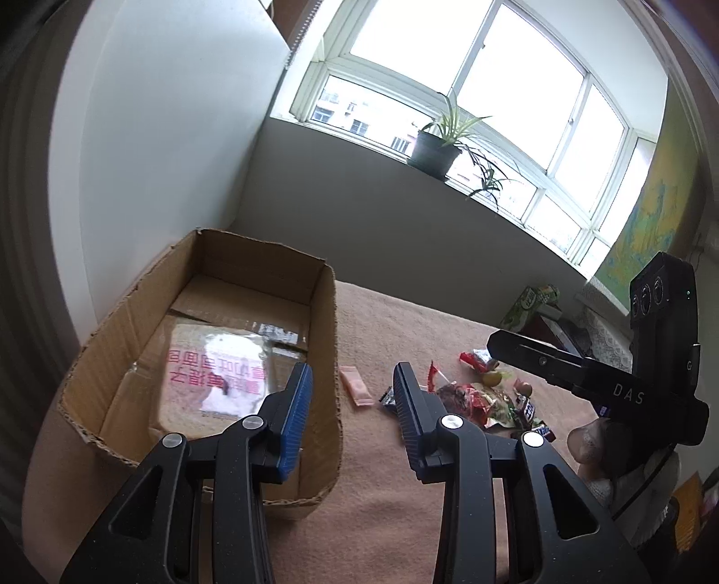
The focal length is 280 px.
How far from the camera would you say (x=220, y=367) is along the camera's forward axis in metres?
0.167

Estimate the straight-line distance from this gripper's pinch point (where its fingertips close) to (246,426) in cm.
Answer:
6.6

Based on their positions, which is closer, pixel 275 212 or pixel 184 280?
pixel 184 280

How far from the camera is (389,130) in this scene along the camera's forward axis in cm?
129.6

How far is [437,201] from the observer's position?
2.535ft

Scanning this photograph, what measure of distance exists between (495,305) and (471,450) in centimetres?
110.8

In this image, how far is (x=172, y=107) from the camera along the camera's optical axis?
7.81 inches

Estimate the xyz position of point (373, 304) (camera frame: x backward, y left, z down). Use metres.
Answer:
(-0.400, -0.028, 0.008)

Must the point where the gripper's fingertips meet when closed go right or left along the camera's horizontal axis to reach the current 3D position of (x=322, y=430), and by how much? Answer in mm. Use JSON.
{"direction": "left", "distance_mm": 21}

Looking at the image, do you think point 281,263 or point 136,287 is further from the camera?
point 281,263

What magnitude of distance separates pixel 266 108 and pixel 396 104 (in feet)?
3.155

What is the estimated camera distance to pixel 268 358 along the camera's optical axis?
0.206m

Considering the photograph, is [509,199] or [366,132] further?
[509,199]

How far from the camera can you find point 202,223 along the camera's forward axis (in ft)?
1.547

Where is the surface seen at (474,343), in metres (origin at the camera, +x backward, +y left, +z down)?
(-0.423, -0.199, 0.074)

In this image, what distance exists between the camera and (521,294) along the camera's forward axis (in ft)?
3.291

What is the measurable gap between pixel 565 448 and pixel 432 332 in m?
0.292

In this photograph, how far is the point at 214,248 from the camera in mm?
286

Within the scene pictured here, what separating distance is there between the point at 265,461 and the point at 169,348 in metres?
0.143

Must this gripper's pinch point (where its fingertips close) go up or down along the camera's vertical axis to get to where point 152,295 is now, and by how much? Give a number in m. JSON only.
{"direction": "up", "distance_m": 0.038}

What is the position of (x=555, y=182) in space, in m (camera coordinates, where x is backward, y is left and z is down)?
(-1.431, -1.404, -0.814)

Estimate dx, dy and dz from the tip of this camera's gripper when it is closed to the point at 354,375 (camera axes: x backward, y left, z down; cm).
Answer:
(-14.2, -0.1, 4.3)

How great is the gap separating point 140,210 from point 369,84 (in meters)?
1.374

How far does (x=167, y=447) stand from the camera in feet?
0.191

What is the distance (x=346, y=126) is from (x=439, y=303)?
3.411ft

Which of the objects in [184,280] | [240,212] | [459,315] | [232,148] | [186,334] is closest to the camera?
[186,334]

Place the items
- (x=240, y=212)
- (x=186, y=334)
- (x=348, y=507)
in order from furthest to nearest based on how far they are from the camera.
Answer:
1. (x=240, y=212)
2. (x=186, y=334)
3. (x=348, y=507)
